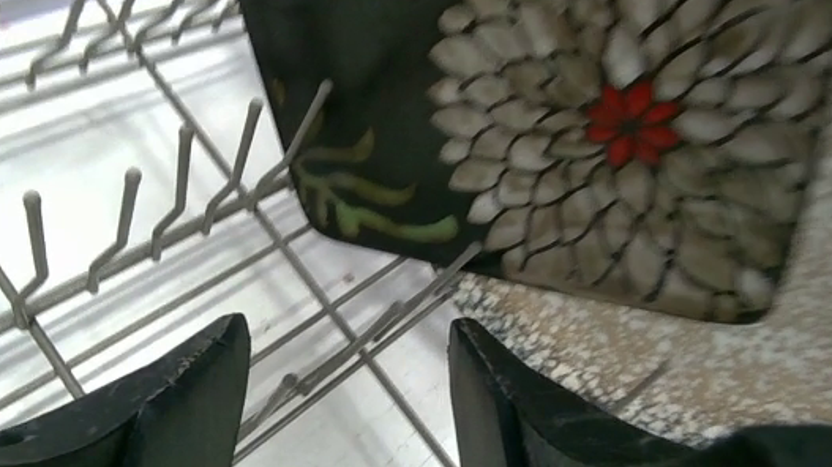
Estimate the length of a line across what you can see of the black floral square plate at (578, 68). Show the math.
True size ≈ 19.7 cm
Edge pixels: (270, 99), (828, 99)
Size in the image = 828 − 270 = 558 px
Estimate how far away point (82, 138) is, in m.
0.31
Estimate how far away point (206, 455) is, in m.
0.11
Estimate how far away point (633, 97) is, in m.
0.19
